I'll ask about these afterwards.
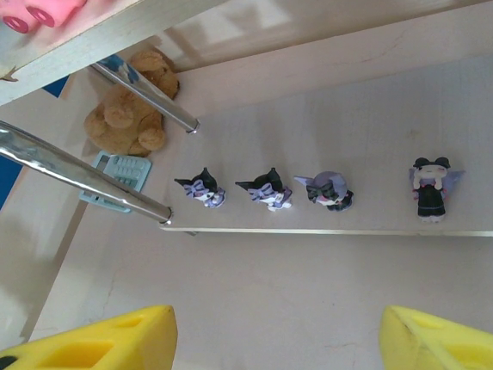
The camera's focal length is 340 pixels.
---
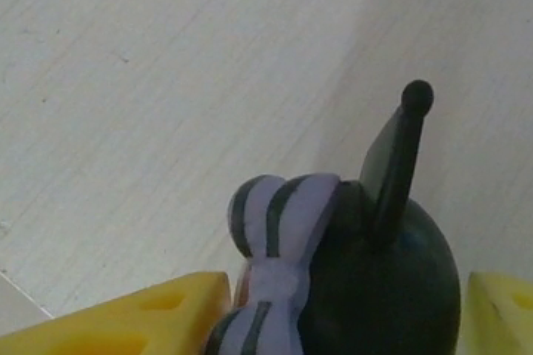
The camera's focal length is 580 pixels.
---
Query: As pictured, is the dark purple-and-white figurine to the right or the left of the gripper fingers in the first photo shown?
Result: right
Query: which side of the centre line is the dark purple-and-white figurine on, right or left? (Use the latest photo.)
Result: right
